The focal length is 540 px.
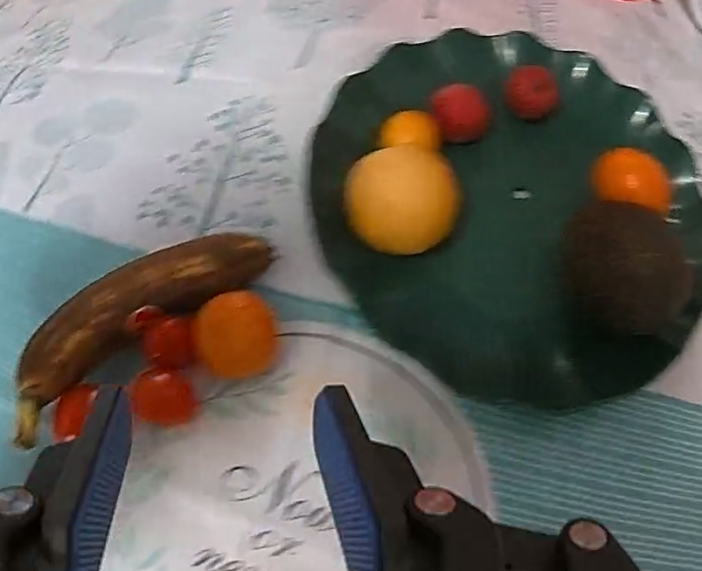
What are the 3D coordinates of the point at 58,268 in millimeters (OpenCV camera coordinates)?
(-171, -9, 280)

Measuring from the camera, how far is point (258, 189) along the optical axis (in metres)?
0.301

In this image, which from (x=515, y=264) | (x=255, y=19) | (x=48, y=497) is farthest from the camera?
(x=255, y=19)

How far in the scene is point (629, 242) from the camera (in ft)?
0.723

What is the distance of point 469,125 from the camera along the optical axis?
0.286 m

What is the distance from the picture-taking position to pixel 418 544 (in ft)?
0.258

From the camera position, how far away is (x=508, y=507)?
226 millimetres

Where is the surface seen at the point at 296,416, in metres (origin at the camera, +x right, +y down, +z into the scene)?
(-0.024, 0.061, 0.245)

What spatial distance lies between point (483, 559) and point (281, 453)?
0.178m

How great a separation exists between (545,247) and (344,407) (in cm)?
20.0

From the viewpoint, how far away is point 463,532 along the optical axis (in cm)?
7.7

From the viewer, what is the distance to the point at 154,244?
28.6cm

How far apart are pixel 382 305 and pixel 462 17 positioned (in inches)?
10.03

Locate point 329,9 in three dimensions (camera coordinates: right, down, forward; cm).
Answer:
(-0.8, -21.2, 37.5)

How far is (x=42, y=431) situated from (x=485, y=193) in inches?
10.67

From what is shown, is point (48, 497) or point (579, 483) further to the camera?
point (579, 483)

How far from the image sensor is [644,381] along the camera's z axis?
0.734 ft

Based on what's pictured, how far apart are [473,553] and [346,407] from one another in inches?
1.84

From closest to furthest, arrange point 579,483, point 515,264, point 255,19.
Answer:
1. point 579,483
2. point 515,264
3. point 255,19

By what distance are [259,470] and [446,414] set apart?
0.296ft

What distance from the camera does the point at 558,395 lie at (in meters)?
0.227

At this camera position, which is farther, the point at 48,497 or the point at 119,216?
the point at 119,216
